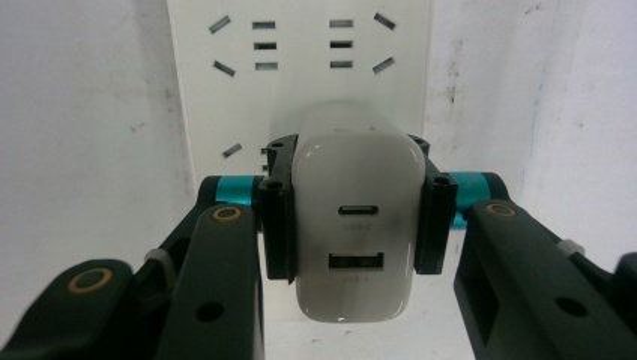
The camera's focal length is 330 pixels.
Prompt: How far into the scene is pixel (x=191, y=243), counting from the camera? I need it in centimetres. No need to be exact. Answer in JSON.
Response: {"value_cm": 7}

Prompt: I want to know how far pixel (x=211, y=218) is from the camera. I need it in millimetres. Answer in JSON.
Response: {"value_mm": 76}

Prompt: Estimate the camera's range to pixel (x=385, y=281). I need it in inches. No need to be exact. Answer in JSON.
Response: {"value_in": 4}

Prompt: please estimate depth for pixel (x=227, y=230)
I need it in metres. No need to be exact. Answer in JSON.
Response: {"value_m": 0.07}

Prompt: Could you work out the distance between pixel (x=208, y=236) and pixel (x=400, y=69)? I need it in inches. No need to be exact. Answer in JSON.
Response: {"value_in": 3}

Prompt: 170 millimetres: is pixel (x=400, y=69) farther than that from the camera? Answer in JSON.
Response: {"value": false}

